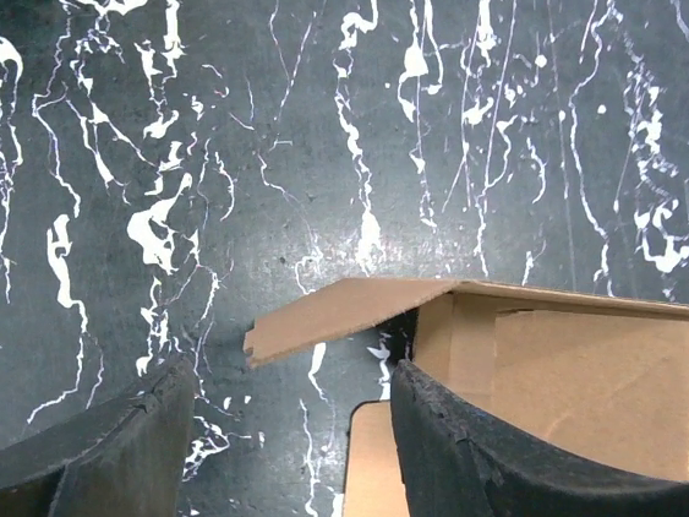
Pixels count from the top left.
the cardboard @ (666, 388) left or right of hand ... Right
